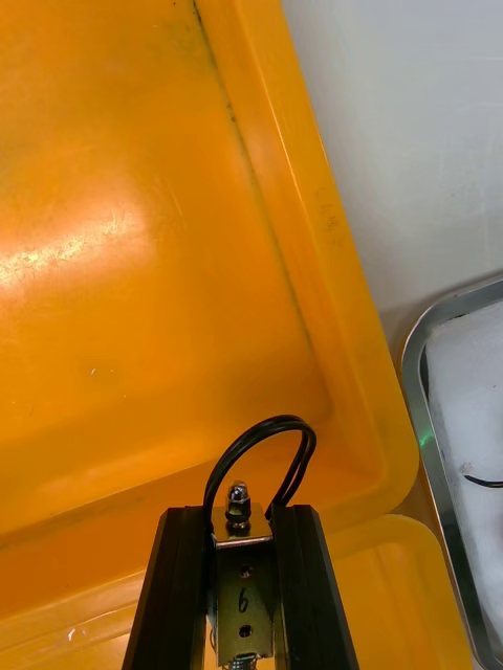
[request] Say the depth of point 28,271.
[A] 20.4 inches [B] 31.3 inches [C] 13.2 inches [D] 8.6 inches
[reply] D
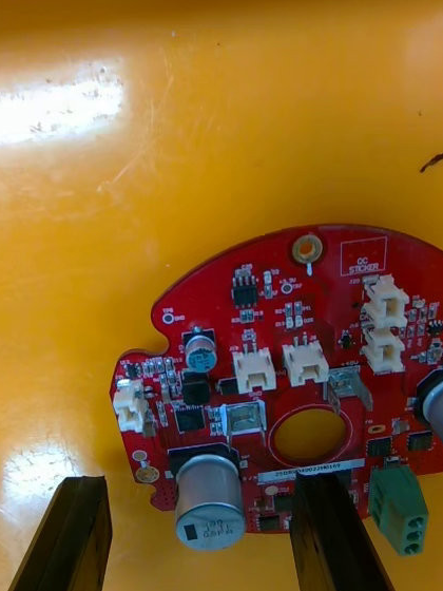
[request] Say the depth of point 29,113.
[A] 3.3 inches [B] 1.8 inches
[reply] A
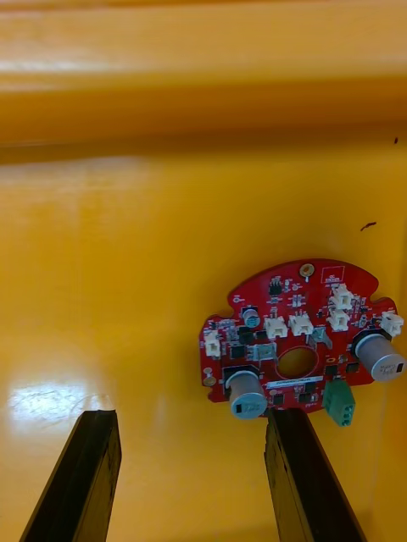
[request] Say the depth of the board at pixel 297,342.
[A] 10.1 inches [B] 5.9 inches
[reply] B
